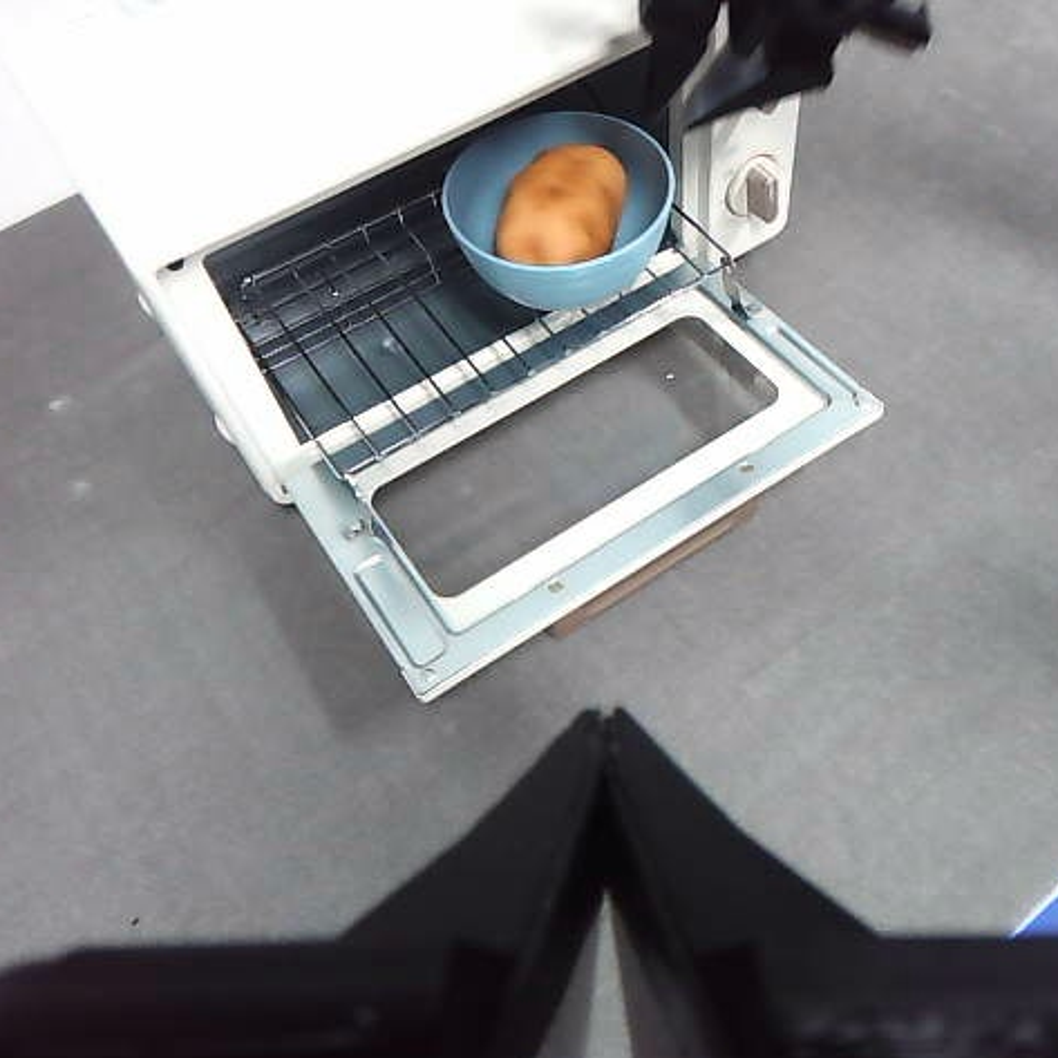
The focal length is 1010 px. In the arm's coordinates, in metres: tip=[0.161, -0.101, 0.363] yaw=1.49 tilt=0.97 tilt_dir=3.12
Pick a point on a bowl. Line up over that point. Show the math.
Bowl: at (535, 276)
Where the gripper would land: below the image
Error right in the image ≈ -0.055 m
Error up in the image ≈ 0.354 m
Image right, in the arm's axes = (cos(yaw), sin(yaw)) = (cos(1.49), sin(1.49)) = (0.081, 0.997)
Image up, in the arm's axes = (-sin(yaw), cos(yaw)) = (-0.997, 0.081)
Move = error right × image right + error up × image up = -0.055 × (0.081, 0.997) + 0.354 × (-0.997, 0.081) = (-0.357, -0.026) m
Goal = tip + move = (0.161, -0.101) + (-0.357, -0.026) = (-0.196, -0.127) m
Distance to move = √((-0.357)² + (-0.026)²) = 0.358 m
Lined up already (within 0.02 m)? 0.358 ≥ 0.02, so no
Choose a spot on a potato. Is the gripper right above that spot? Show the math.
Potato: at (558, 202)
Where the gripper would land: below the image
Error right in the image ≈ -0.043 m
Error up in the image ≈ 0.393 m
Image right, in the arm's axes = (cos(yaw), sin(yaw)) = (cos(1.49), sin(1.49)) = (0.081, 0.997)
Image up, in the arm's axes = (-sin(yaw), cos(yaw)) = (-0.997, 0.081)
Move = error right × image right + error up × image up = -0.043 × (0.081, 0.997) + 0.393 × (-0.997, 0.081) = (-0.395, -0.011) m
Goal = tip + move = (0.161, -0.101) + (-0.395, -0.011) = (-0.234, -0.112) m
Distance to move = √((-0.395)² + (-0.011)²) = 0.395 m
Lined up (within 0.02 m)? 0.395 ≥ 0.02, so no
